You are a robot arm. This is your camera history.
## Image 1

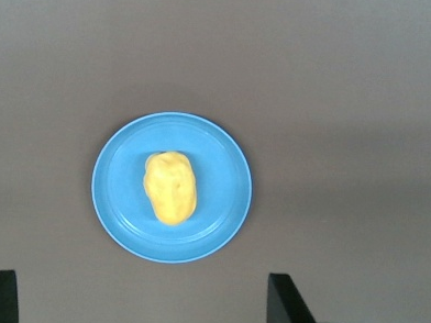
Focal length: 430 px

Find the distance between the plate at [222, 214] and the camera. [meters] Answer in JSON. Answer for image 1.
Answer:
{"answer_m": 0.546}
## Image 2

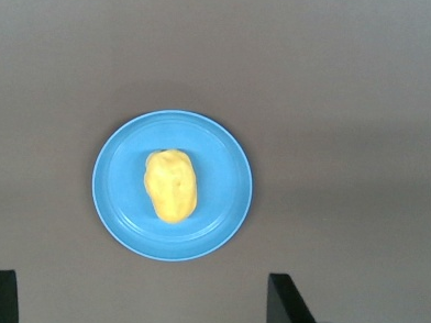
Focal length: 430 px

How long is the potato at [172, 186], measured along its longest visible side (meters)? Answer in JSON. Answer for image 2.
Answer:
{"answer_m": 0.086}
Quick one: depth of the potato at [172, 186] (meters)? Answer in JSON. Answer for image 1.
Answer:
{"answer_m": 0.493}
